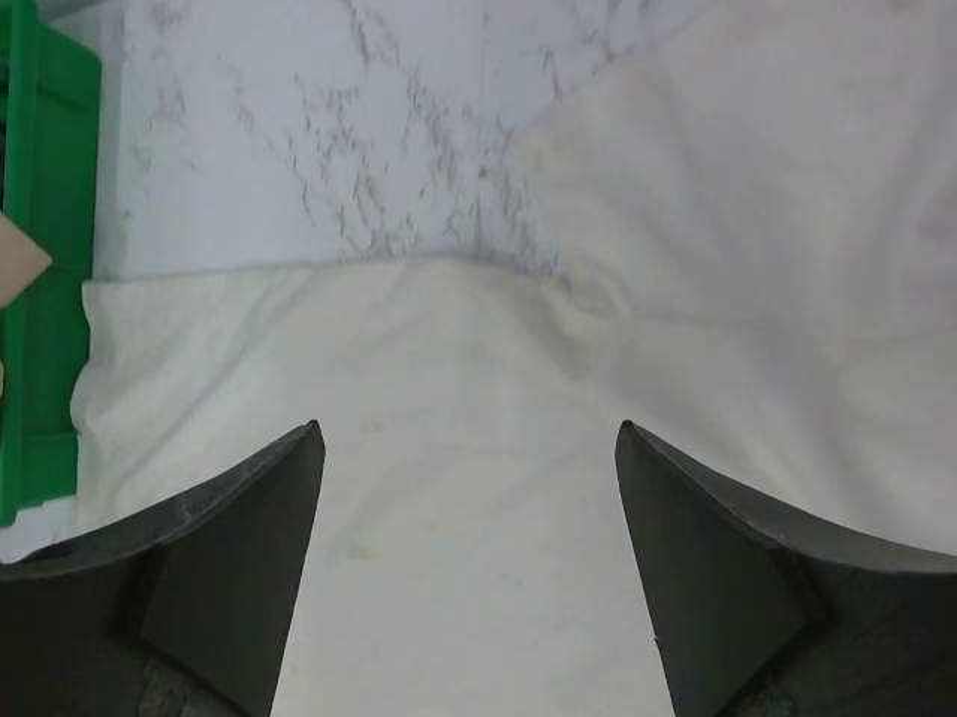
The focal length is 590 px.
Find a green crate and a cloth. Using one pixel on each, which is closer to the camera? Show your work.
Green crate: pixel (48, 73), depth ≈ 41.2 cm
Cloth: pixel (745, 182), depth ≈ 24.5 cm
Comparison: 24.5 < 41.2
Answer: cloth
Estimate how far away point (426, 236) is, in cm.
31.4
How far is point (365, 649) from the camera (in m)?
0.321
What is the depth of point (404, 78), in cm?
32.4
